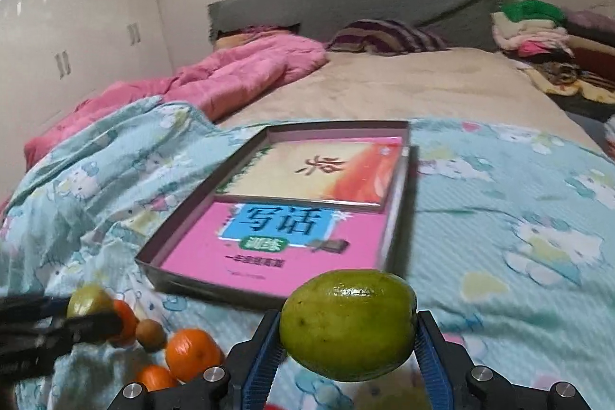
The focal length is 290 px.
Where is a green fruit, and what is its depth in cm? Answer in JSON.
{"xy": [347, 324], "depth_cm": 9.2}
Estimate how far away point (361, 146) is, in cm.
36.8
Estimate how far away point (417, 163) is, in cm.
34.2
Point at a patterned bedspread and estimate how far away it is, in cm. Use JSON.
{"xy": [536, 256], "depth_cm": 20.0}
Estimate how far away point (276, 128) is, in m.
0.429
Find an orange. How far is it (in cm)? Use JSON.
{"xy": [191, 350], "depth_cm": 16.0}
